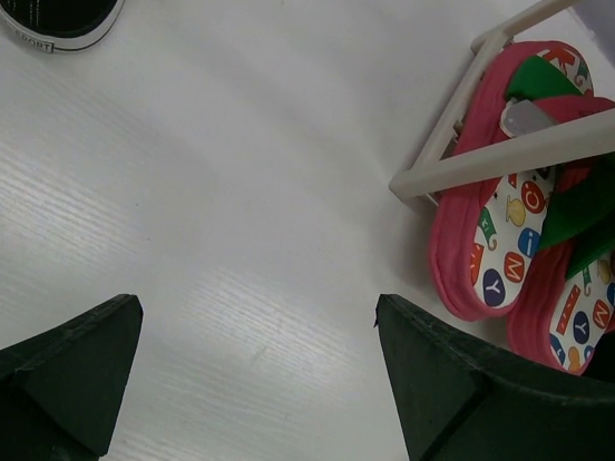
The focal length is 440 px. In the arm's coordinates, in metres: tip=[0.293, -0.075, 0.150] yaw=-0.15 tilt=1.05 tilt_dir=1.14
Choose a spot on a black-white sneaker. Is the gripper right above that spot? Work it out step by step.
Black-white sneaker: pixel (57, 16)
Going straight down, the gripper lands at: (169, 300)
Gap right in the image ≈ -0.069 m
Gap up in the image ≈ 0.144 m
Image right, in the arm's axes = (cos(yaw), sin(yaw)) = (cos(-0.15), sin(-0.15)) = (0.989, -0.149)
Image up, in the arm's axes = (-sin(yaw), cos(yaw)) = (0.149, 0.989)
Move = gap right × image right + gap up × image up = -0.069 × (0.989, -0.149) + 0.144 × (0.149, 0.989) = (-0.047, 0.153) m
Goal = tip + move = (0.293, -0.075) + (-0.047, 0.153) = (0.246, 0.078) m
Length of the move = √((-0.047)² + 0.153²) = 0.160 m
Lined up (within 0.02 m)? 0.160 ≥ 0.02, so no
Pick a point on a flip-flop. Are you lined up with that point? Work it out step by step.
Flip-flop: pixel (464, 237)
Going straight down, the gripper lands at: (169, 300)
Gap right in the image ≈ 0.187 m
Gap up in the image ≈ 0.042 m
Image right, in the arm's axes = (cos(yaw), sin(yaw)) = (cos(-0.15), sin(-0.15)) = (0.989, -0.149)
Image up, in the arm's axes = (-sin(yaw), cos(yaw)) = (0.149, 0.989)
Move = gap right × image right + gap up × image up = 0.187 × (0.989, -0.149) + 0.042 × (0.149, 0.989) = (0.191, 0.014) m
Goal = tip + move = (0.293, -0.075) + (0.191, 0.014) = (0.484, -0.061) m
Length of the move = √(0.191² + 0.014²) = 0.192 m
Lined up (within 0.02 m)? 0.192 ≥ 0.02, so no
